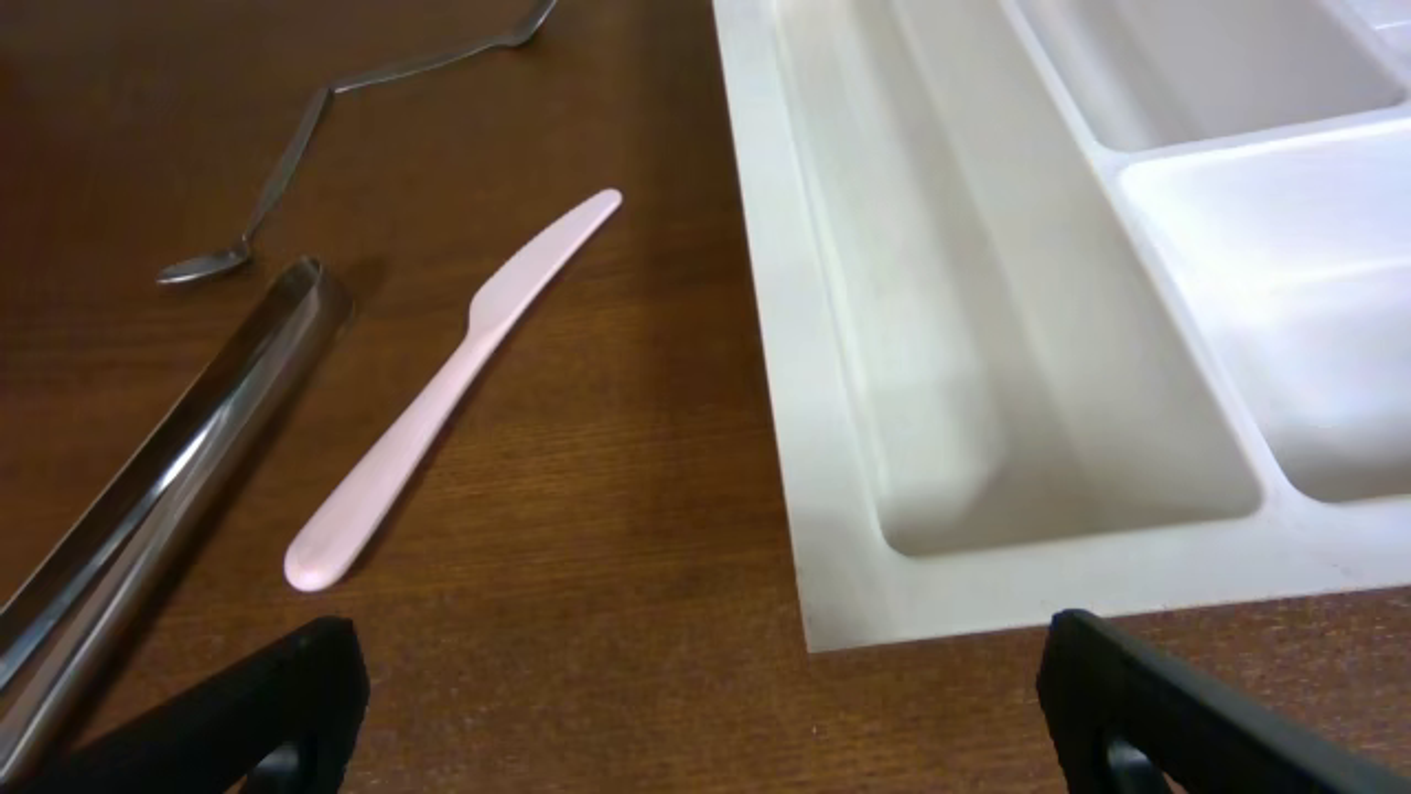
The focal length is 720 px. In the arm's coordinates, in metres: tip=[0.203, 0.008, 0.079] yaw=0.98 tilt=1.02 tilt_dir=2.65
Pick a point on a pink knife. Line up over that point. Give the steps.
Pink knife: at (320, 554)
Spot straight below the gripper: (764, 740)
Gap right in the image ≈ -0.131 m
Gap up in the image ≈ 0.052 m
Image right, in the arm's axes = (cos(yaw), sin(yaw)) = (cos(0.98), sin(0.98)) = (0.557, 0.830)
Image up, in the arm's axes = (-sin(yaw), cos(yaw)) = (-0.830, 0.557)
Move = gap right * image right + gap up * image up = -0.131 * (0.557, 0.830) + 0.052 * (-0.830, 0.557) = (-0.116, -0.080) m
Target = tip + move = (0.203, 0.008) + (-0.116, -0.080) = (0.087, -0.072) m
Distance to move = sqrt((-0.116)^2 + (-0.080)^2) = 0.141 m
Already lined up (within 0.02 m)? 0.141 >= 0.02, so no
